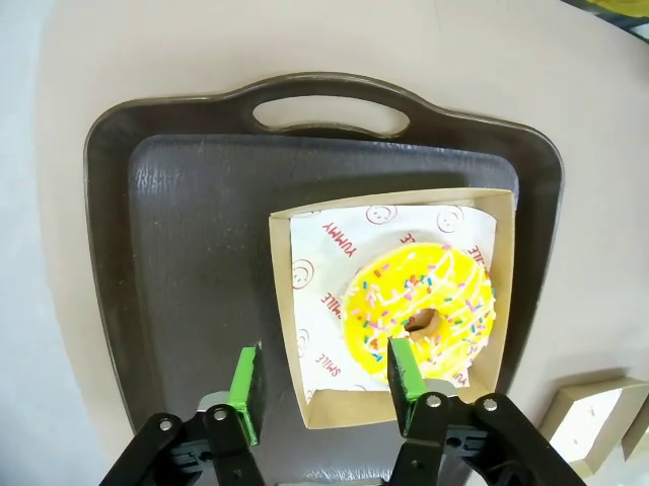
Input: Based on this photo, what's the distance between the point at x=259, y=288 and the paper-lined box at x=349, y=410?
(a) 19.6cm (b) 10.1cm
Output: b
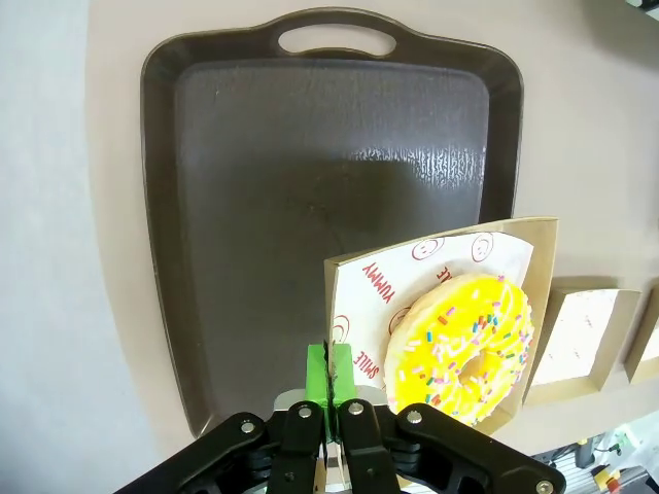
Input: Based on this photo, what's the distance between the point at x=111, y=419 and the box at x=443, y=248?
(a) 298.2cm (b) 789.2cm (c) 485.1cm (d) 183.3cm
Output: d
